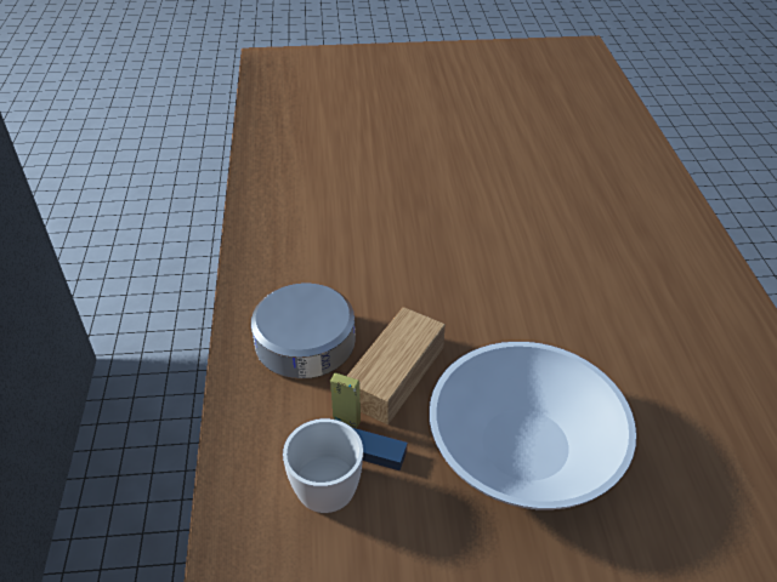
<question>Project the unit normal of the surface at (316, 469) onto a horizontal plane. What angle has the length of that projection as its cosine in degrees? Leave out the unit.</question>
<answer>90</answer>
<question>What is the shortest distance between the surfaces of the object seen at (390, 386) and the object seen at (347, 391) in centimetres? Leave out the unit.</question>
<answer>0.7</answer>
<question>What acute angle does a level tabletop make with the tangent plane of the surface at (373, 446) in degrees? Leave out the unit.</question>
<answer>0</answer>
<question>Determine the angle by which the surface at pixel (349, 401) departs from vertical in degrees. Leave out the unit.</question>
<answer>0</answer>
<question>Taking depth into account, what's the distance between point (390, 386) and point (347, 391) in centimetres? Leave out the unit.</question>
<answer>3.8</answer>
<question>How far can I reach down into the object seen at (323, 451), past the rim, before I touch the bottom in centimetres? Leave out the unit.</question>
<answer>3.7</answer>
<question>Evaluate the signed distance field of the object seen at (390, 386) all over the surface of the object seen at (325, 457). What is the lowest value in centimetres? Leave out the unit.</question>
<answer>4.3</answer>
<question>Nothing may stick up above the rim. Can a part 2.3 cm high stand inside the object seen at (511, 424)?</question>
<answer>Yes</answer>
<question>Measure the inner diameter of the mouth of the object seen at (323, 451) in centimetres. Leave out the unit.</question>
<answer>4.9</answer>
